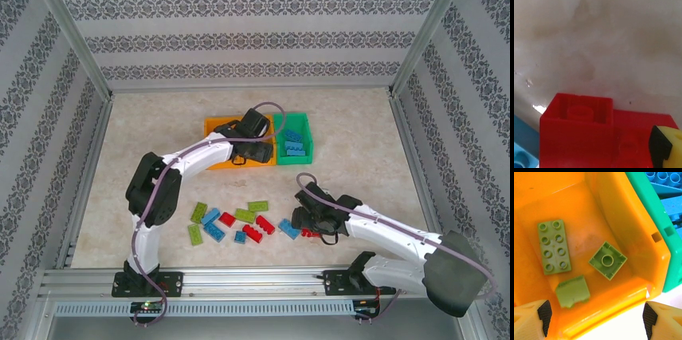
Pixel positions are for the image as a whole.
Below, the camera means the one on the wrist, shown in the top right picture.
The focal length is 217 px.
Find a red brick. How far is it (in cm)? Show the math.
Pixel: (575, 130)
Edge pixels: (540, 139), (613, 139)
Size in pixels = 613 - 540 = 73 px
Real size ≈ 3.2 cm
Depth = focal length * real size / size in pixels = 217 * 3.2 / 73 = 9.5 cm
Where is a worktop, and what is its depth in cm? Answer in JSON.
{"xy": [619, 4], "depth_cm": 10.9}
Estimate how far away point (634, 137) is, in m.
0.100
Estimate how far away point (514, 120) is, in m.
0.125
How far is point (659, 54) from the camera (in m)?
0.111
